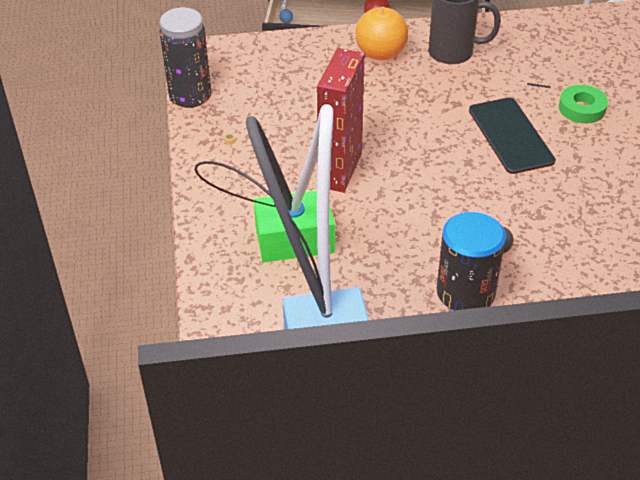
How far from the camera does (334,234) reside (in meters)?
1.30

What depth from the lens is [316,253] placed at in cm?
132.4

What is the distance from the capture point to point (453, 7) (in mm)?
1537

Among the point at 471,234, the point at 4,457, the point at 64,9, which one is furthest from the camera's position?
the point at 64,9

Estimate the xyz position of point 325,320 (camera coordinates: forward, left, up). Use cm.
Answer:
(108.7, -0.6, -8.5)

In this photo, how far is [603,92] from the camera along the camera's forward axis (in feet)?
5.02

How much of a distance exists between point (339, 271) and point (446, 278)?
14.9 centimetres

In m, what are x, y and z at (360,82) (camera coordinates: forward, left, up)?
(1.354, -0.053, 0.208)

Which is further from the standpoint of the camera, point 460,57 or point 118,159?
point 118,159

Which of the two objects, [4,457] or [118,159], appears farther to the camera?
[118,159]

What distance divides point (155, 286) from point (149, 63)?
0.92 m

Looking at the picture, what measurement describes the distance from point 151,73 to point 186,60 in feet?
5.50

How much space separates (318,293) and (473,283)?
23.4 centimetres

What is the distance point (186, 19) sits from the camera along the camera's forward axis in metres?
1.46

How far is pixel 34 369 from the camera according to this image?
1715mm

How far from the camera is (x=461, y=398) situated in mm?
923

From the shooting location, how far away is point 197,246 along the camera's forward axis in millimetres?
1343
